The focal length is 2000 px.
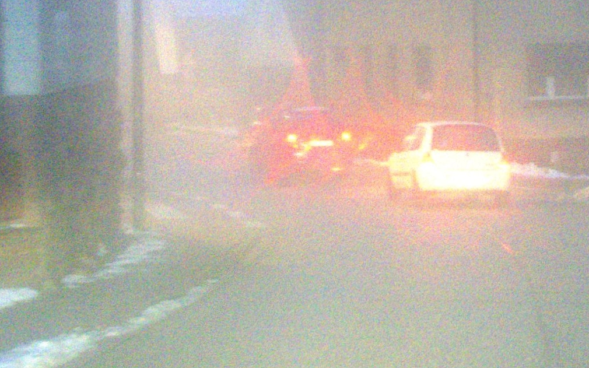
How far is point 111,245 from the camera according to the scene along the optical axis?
2051 centimetres

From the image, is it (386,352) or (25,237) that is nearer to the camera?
(386,352)

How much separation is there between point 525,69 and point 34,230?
35.1 meters

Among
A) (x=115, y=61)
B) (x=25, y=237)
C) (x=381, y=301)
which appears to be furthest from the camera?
(x=115, y=61)

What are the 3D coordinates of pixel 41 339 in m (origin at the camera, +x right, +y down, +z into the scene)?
(-1.64, 1.00, 13.09)

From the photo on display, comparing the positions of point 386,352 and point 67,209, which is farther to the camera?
point 67,209

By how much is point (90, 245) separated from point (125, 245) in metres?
2.21

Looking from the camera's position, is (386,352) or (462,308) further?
(462,308)

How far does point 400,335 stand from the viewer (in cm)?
1377

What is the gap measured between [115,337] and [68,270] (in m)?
2.92

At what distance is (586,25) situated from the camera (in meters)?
49.9

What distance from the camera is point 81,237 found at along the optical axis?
17.5 metres

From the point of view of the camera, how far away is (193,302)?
15.7 m

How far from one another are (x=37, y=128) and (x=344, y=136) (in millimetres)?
29656

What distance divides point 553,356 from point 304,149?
32423 mm

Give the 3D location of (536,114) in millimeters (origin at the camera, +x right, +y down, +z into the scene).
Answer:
(6041, -1731, 49671)

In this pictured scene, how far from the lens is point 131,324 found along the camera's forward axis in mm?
13947

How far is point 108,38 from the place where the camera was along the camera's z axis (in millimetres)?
20759

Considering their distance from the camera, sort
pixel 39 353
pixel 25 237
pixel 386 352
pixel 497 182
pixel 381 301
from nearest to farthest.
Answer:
pixel 39 353 → pixel 386 352 → pixel 25 237 → pixel 381 301 → pixel 497 182

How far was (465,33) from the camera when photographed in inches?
2037

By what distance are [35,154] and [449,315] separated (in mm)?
3410

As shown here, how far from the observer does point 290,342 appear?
13.2 meters

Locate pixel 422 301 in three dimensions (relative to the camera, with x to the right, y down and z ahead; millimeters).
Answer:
(1021, 932, 15920)
